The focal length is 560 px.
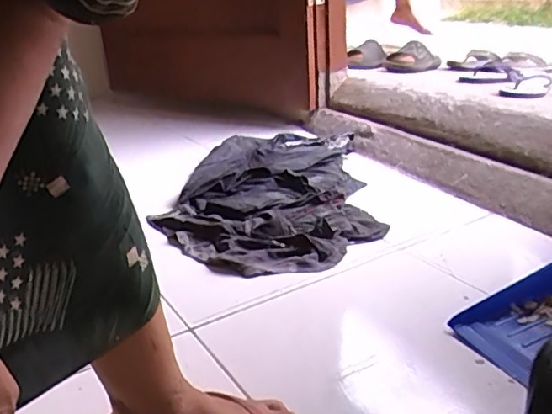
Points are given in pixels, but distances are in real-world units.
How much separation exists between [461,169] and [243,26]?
724mm

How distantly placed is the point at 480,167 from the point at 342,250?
1.135 ft

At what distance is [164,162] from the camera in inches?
64.35

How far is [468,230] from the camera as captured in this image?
44.31 inches

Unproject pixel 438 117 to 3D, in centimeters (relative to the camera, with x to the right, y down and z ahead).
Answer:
(34.6, -19.1, 120.7)

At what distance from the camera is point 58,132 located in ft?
1.29

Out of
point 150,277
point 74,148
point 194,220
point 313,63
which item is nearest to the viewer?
point 74,148

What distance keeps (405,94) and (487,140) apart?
29.5cm

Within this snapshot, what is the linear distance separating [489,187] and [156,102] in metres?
0.98

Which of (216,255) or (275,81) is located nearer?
(216,255)

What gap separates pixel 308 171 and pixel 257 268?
1.281ft

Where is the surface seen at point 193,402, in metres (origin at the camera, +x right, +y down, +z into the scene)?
(-0.080, 0.192, 0.542)

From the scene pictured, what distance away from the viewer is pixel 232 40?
1523 millimetres

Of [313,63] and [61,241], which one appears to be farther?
[313,63]

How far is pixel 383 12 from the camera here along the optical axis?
2.06 metres

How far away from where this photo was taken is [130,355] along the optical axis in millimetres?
524

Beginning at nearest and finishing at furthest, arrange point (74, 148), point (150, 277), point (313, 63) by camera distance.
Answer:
point (74, 148) < point (150, 277) < point (313, 63)

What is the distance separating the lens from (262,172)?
1.17m

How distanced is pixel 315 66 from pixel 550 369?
1.31 meters

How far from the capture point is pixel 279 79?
151.2cm

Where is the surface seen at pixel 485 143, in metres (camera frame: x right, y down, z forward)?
(0.413, -0.125, 1.120)

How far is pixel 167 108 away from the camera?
162.4 centimetres

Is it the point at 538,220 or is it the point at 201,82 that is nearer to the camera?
the point at 538,220
